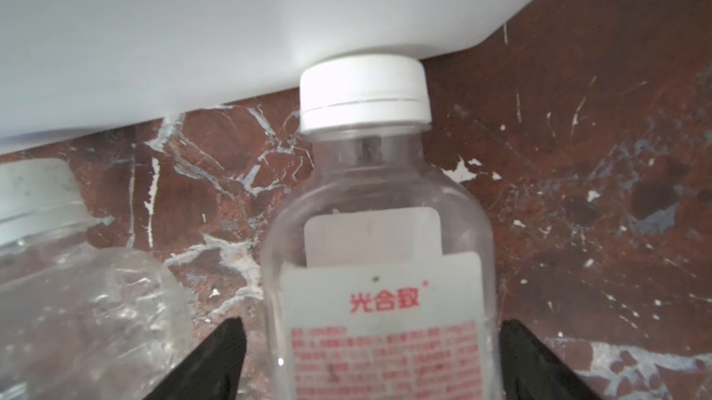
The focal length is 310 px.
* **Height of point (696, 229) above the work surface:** 0.0 centimeters.
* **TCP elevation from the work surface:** 3.0 centimeters.
